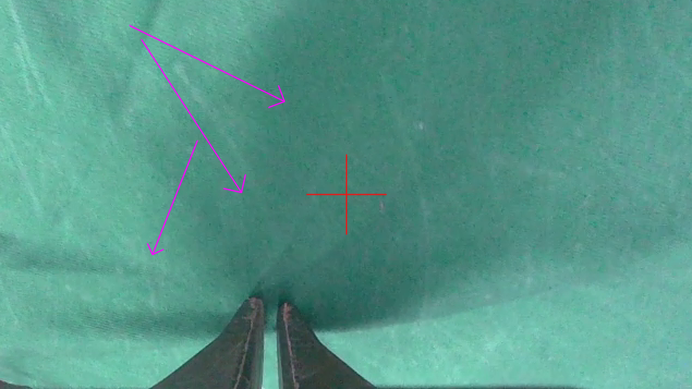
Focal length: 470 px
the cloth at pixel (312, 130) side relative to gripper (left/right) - right
